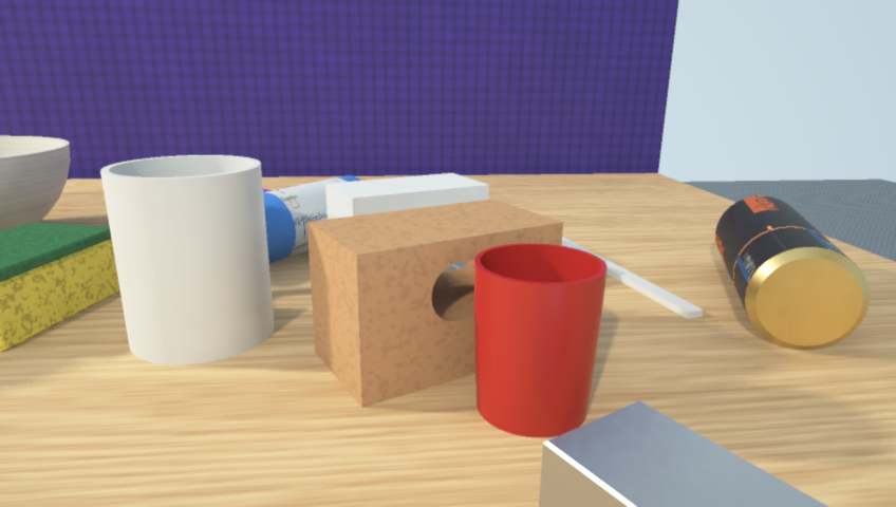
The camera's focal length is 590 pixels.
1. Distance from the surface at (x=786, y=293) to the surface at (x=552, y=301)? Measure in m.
0.151
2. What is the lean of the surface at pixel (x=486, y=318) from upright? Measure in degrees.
2
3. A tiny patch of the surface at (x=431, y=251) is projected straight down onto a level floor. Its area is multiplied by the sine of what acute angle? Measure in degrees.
0
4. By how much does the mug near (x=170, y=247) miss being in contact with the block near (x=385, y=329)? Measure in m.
0.030
